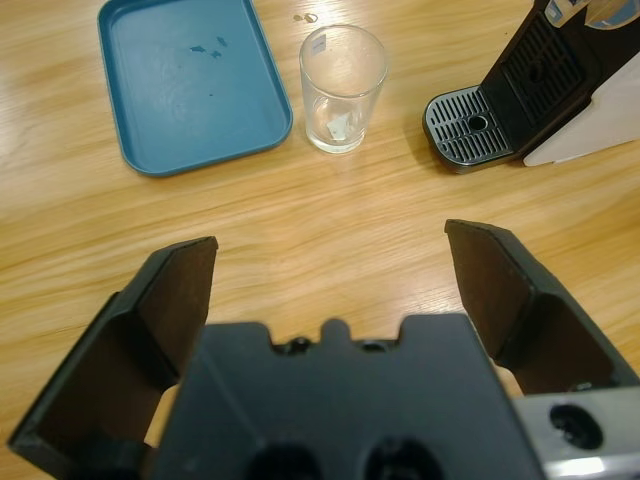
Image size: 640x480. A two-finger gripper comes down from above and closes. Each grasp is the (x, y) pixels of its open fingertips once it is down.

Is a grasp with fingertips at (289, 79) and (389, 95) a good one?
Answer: Yes

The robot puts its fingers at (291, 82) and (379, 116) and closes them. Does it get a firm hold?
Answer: Yes

